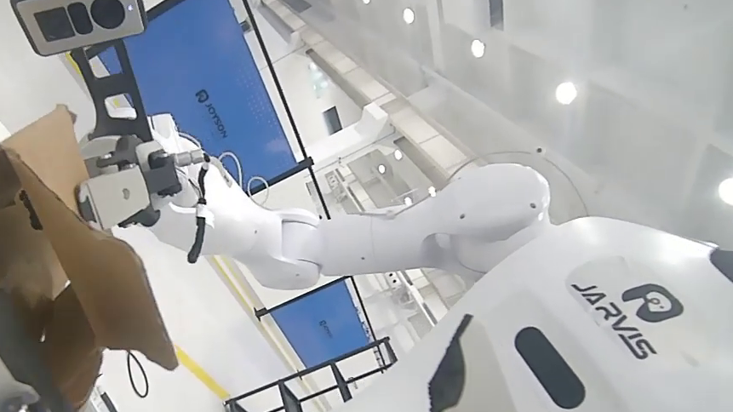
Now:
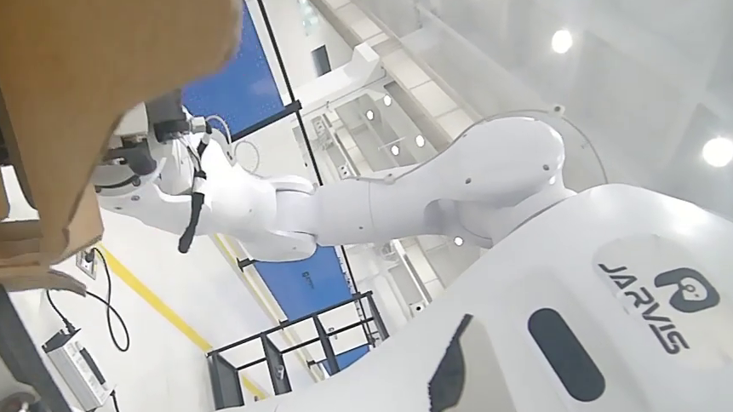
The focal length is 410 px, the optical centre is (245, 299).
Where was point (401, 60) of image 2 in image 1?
[409, 117]
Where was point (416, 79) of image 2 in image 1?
[425, 134]
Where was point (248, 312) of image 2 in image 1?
[265, 361]
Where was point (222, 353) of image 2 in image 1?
[240, 402]
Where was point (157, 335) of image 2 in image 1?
[175, 382]
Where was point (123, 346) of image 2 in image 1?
[142, 393]
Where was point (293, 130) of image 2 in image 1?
[306, 185]
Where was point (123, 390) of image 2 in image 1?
out of view
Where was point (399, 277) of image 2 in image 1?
[419, 326]
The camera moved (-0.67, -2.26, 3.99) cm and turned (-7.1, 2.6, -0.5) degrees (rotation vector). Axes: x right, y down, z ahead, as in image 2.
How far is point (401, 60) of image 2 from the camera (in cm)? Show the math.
Match in image 1: (409, 117)
Lens distortion: small
With the camera's turn undone = (409, 117) rotated by (7.1, -2.6, 0.5) degrees = (400, 58)
Disparity in y = 58 - 60 = -2 px, too small to triangulate
Depth by eye ≈ 519.4 cm
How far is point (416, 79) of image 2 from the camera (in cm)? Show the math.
Match in image 1: (425, 134)
Lens distortion: small
With the camera's turn undone = (425, 134) rotated by (7.1, -2.6, 0.5) degrees = (415, 77)
Disparity in y = 77 - 79 = -2 px, too small to triangulate
Depth by eye ≈ 512.6 cm
